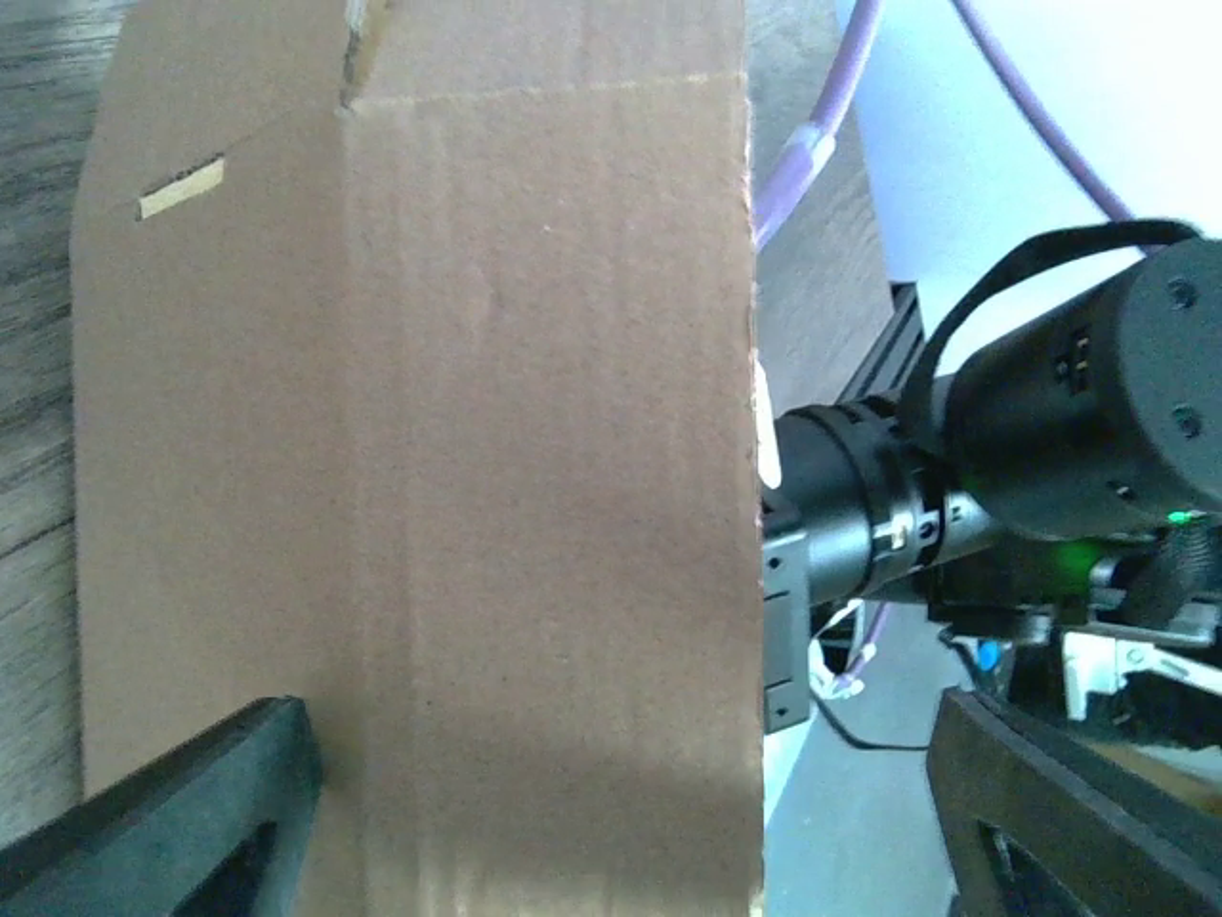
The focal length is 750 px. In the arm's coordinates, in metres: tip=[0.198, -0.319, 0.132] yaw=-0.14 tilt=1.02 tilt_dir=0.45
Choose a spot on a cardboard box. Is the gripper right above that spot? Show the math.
Cardboard box: pixel (413, 262)
Where the gripper would land: (184, 643)
Gap right in the picture ≈ -0.028 m, ignoring height (the point only appears right of the landing spot because of the viewpoint)
Gap up in the picture ≈ 0.056 m
Picture right, in the arm's axes = (cos(yaw), sin(yaw)) = (cos(-0.14), sin(-0.14)) = (0.990, -0.140)
Picture up, in the arm's axes = (-sin(yaw), cos(yaw)) = (0.140, 0.990)
Move = gap right × picture right + gap up × picture up = -0.028 × (0.990, -0.140) + 0.056 × (0.140, 0.990) = (-0.020, 0.059) m
Goal = tip + move = (0.198, -0.319) + (-0.020, 0.059) = (0.178, -0.260) m
Distance to move = √((-0.020)² + 0.059²) = 0.062 m
Lined up (within 0.02 m)? 0.062 ≥ 0.02, so no
